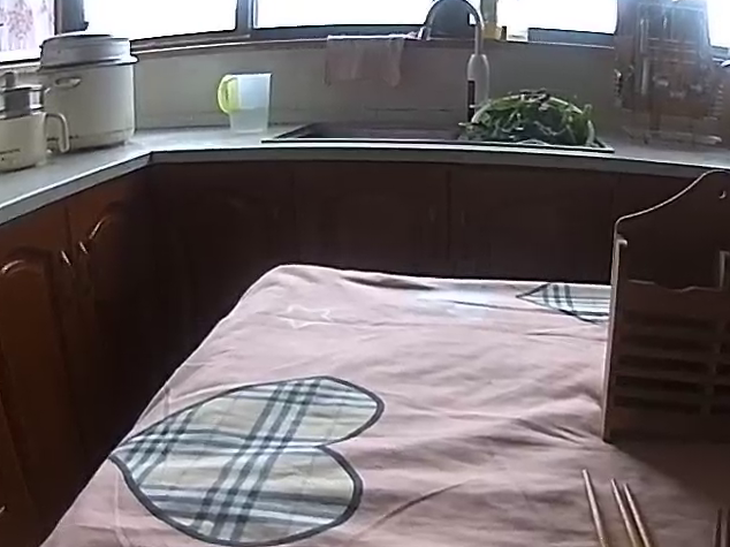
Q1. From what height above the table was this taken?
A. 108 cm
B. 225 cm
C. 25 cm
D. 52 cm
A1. C. 25 cm

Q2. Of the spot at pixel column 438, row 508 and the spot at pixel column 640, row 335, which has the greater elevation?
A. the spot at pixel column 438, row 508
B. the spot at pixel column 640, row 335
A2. B. the spot at pixel column 640, row 335

